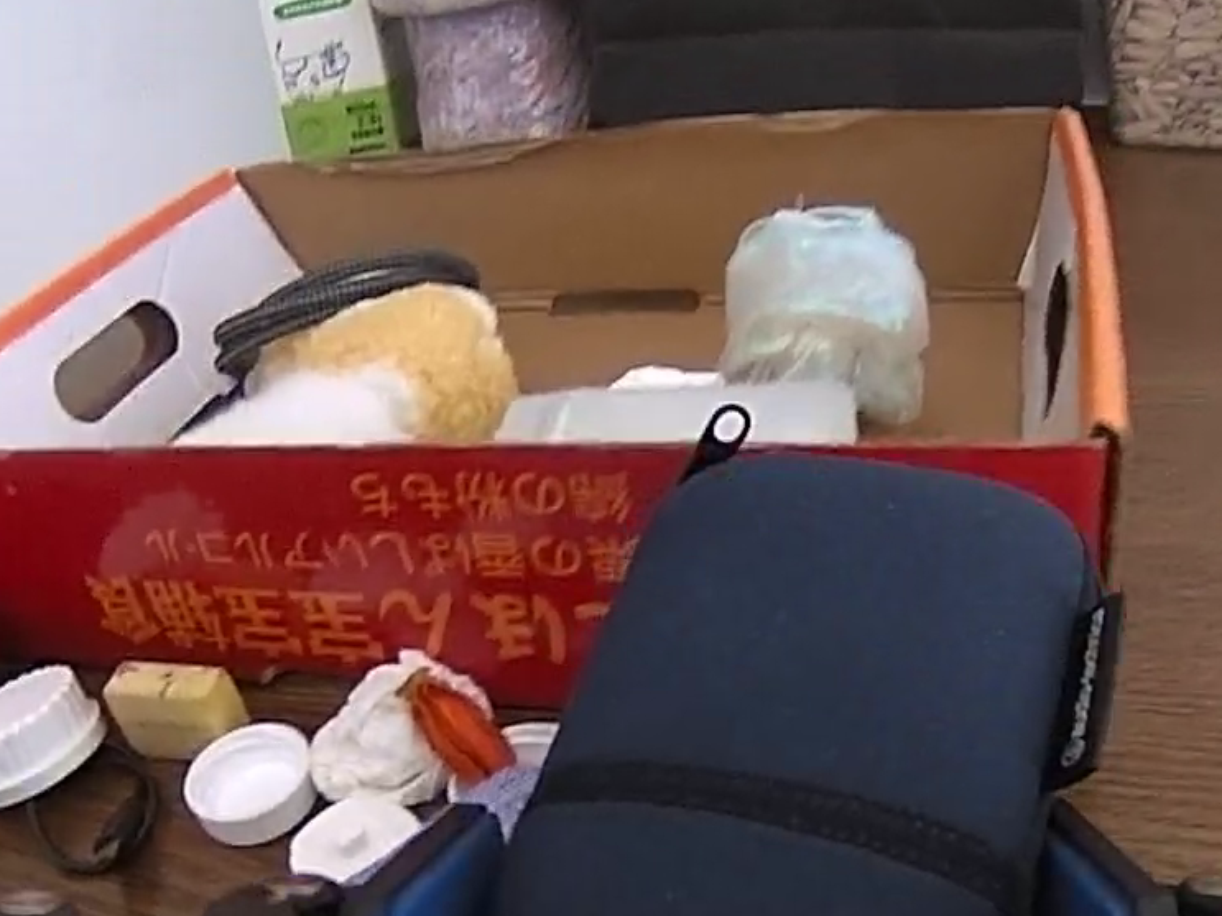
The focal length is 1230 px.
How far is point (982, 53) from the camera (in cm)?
56.0
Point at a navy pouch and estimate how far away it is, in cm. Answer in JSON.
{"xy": [762, 903], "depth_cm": 11.2}
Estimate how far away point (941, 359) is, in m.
0.39
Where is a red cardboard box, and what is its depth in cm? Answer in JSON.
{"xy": [22, 472], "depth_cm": 25.3}
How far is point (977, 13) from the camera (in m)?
0.55
